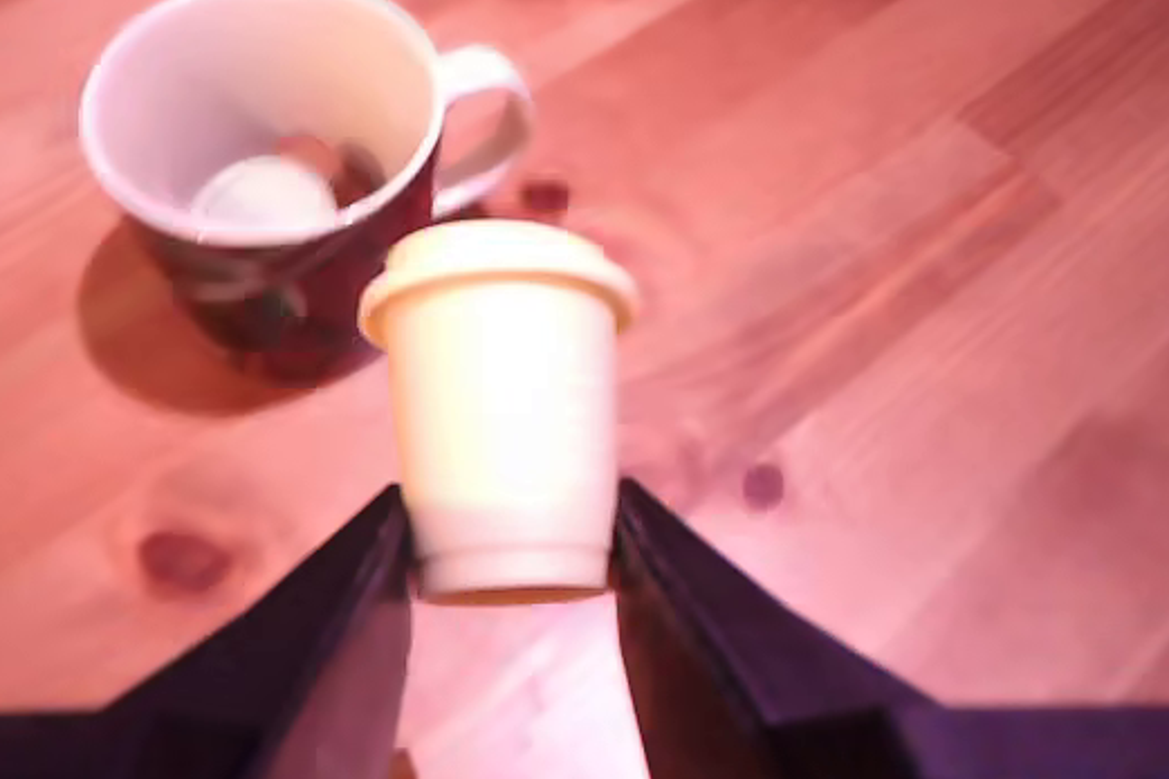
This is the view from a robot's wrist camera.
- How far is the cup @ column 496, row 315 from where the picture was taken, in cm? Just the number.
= 11.9
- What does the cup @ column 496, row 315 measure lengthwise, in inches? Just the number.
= 1.7
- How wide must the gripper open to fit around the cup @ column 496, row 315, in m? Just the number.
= 0.027
